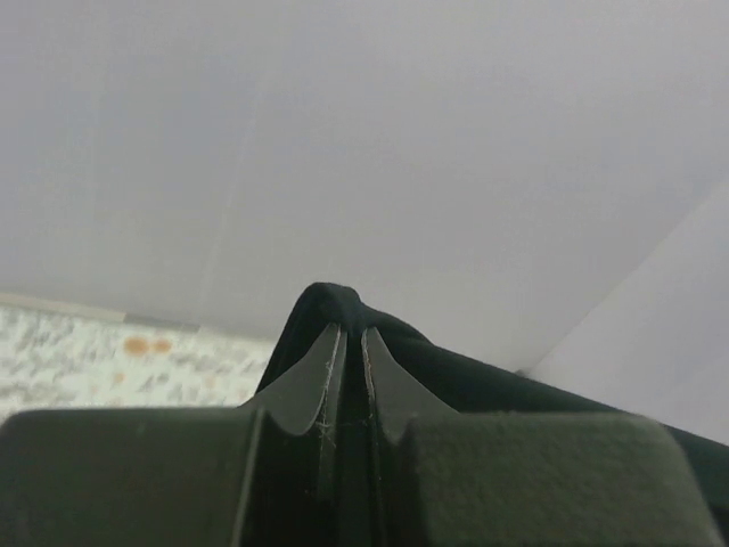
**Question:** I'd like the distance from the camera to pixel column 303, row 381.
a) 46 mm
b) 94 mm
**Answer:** b

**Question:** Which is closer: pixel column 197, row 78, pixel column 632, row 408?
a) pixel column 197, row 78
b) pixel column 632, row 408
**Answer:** a

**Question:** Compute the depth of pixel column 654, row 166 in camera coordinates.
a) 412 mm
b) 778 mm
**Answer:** b

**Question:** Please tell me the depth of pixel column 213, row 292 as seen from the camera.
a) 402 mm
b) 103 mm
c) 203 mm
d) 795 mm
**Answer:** d

